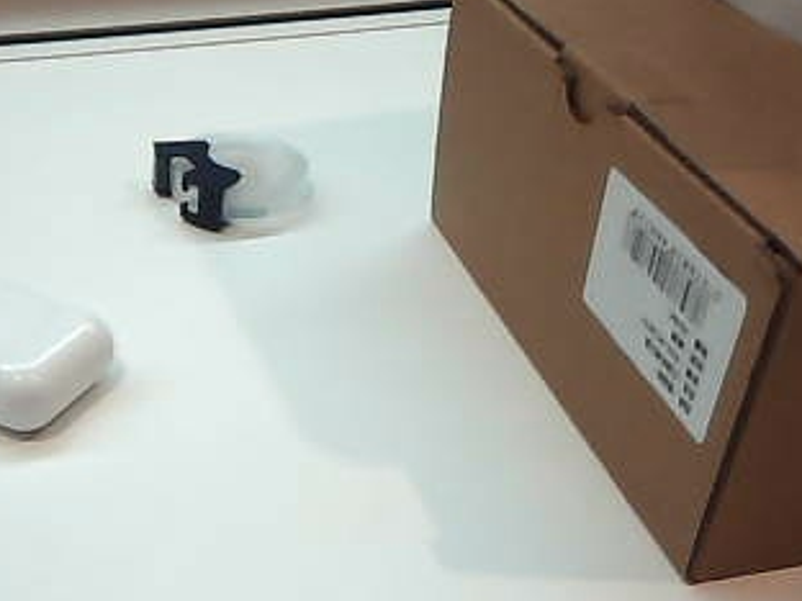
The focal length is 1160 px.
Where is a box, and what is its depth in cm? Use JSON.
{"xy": [762, 278], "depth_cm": 23.6}
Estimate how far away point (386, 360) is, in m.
0.35
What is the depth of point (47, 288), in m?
0.37
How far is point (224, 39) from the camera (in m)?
0.54
